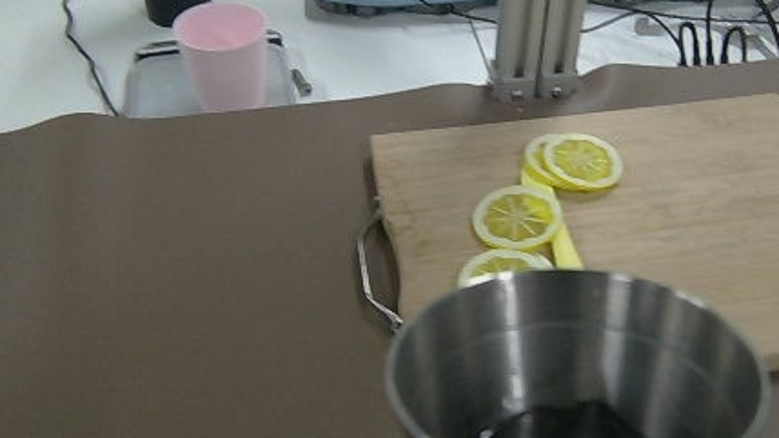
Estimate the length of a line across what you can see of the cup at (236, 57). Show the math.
Real size ≈ 6.7 cm
Edge pixels: (182, 57), (266, 57)
Size in pixels = 266 - 182 = 84 px
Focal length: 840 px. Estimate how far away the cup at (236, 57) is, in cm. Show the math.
Distance = focal length × real size / size in pixels = 840 × 6.7 / 84 = 67.0 cm
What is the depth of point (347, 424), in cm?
45.9
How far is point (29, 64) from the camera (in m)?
0.863
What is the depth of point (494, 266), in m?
0.516
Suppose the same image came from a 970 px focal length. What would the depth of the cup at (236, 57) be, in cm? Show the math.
Distance = focal length × real size / size in pixels = 970 × 6.7 / 84 = 77.4 cm
